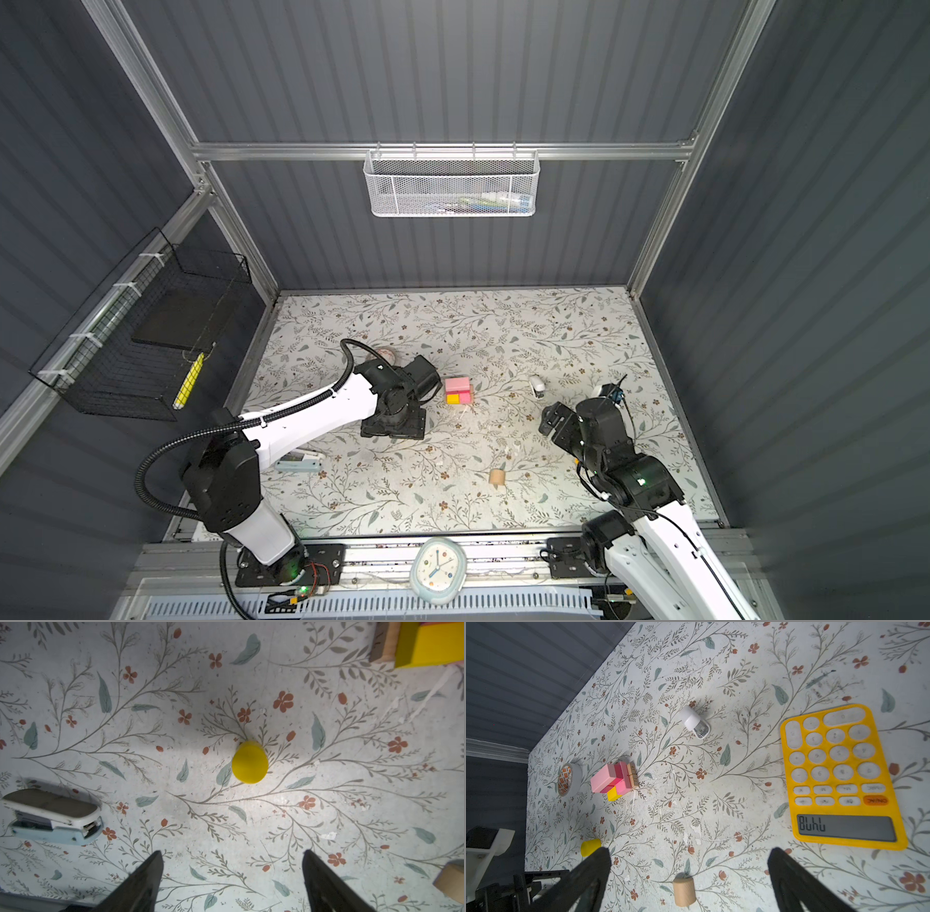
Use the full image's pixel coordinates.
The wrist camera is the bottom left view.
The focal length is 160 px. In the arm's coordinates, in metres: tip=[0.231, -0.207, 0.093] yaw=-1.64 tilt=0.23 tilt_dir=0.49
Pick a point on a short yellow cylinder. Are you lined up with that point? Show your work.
Short yellow cylinder: at (250, 762)
Going straight down, the gripper lands at: (240, 795)
Offset right in the picture: about 0.009 m
Offset up in the picture: about 0.043 m
Picture right, in the arm's axes = (cos(yaw), sin(yaw)) = (cos(-1.64), sin(-1.64)) = (-0.069, -0.998)
Picture up, in the arm's axes = (-sin(yaw), cos(yaw)) = (0.998, -0.069)
Move = offset right * picture right + offset up * picture up = 0.009 * (-0.069, -0.998) + 0.043 * (0.998, -0.069) = (0.042, -0.012) m
Target = tip + move = (0.231, -0.207) + (0.042, -0.012) = (0.273, -0.219) m
Distance to move = sqrt(0.042^2 + (-0.012)^2) = 0.044 m
Lined up (within 0.02 m)? 0.044 >= 0.02, so no
